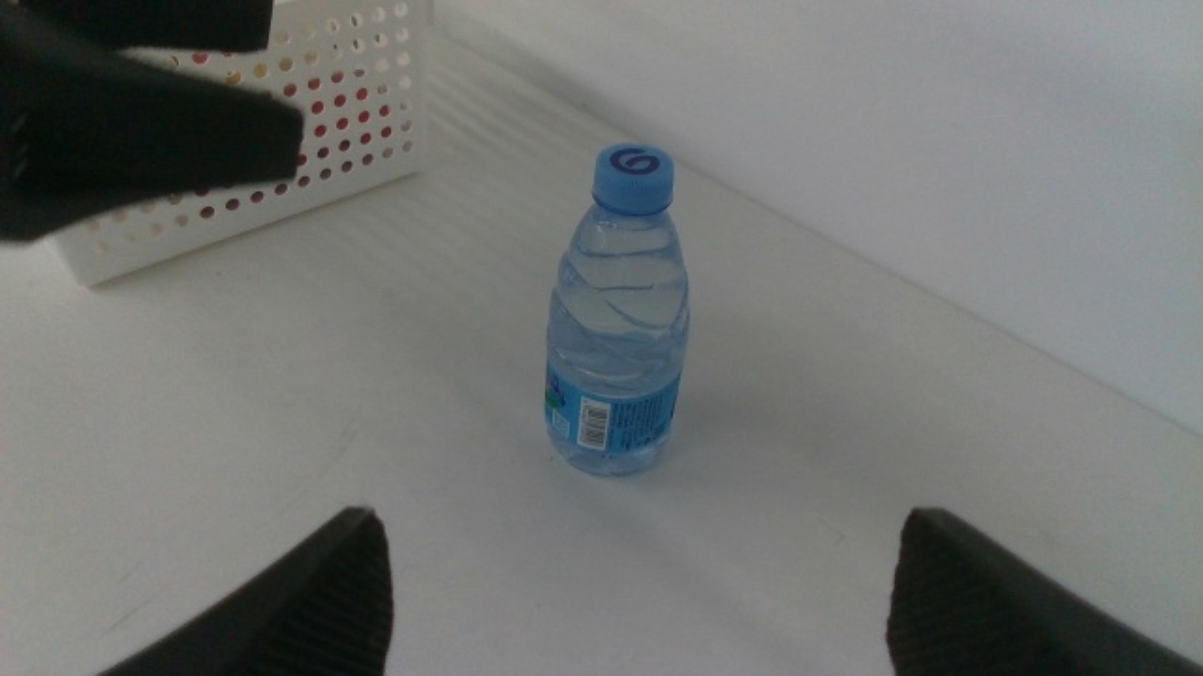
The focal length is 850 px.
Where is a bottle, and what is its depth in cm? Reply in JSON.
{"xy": [617, 322], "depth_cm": 35.8}
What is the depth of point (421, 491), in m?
0.41
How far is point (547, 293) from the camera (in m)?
0.52
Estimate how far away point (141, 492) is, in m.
0.39
